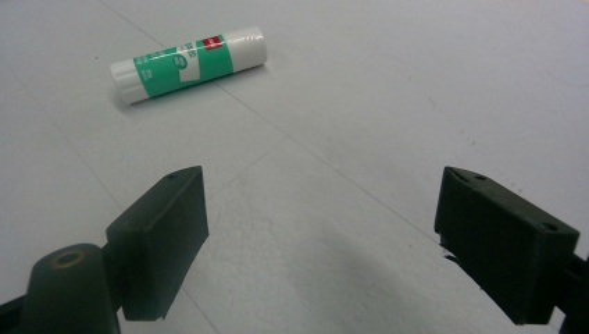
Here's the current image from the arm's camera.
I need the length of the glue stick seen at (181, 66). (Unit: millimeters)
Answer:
approximately 96 mm
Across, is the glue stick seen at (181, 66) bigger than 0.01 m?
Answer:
yep
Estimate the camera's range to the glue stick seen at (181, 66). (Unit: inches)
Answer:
approximately 7.4 in
